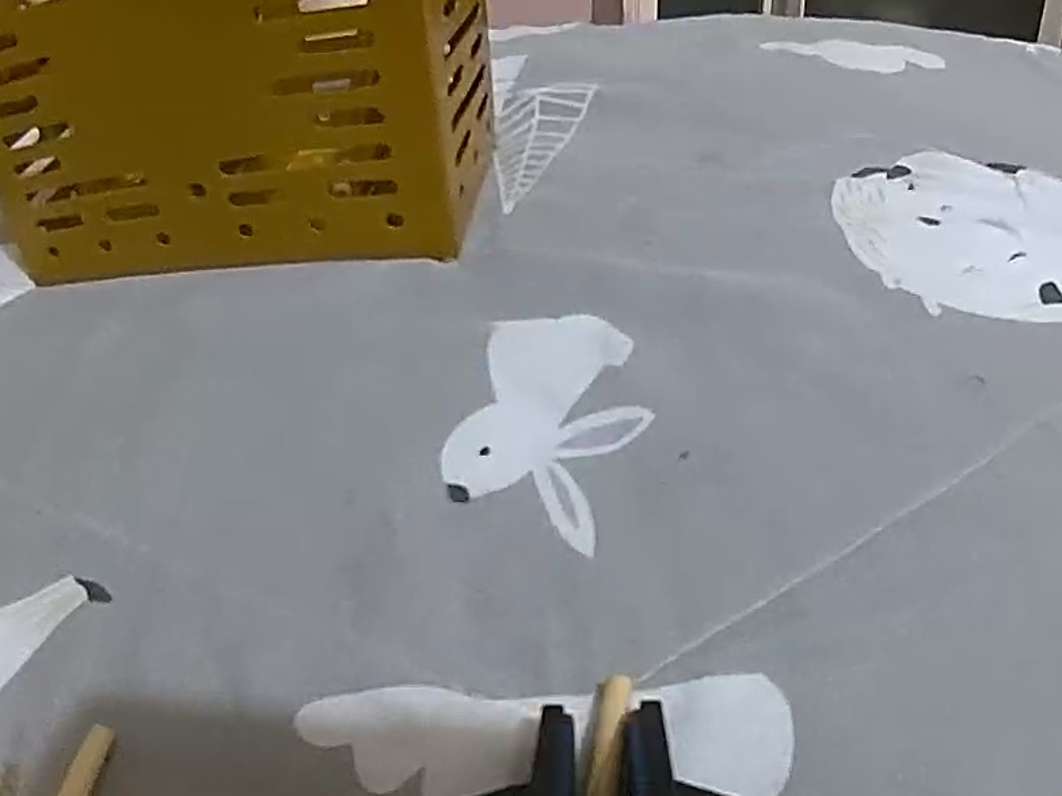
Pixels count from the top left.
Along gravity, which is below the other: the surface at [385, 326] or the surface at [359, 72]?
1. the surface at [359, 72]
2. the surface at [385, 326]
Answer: 2.
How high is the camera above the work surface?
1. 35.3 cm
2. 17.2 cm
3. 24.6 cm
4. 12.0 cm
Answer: 4.
